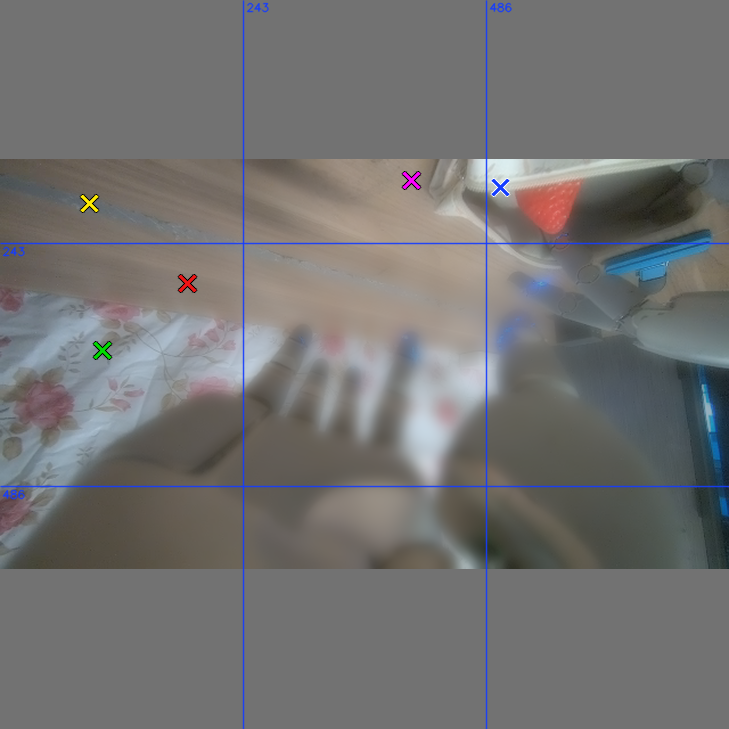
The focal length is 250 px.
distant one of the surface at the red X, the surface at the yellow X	the surface at the red X
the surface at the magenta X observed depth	18.5 centimetres
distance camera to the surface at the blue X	13.7 centimetres
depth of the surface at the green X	38.7 centimetres
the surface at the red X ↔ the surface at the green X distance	19.5 centimetres
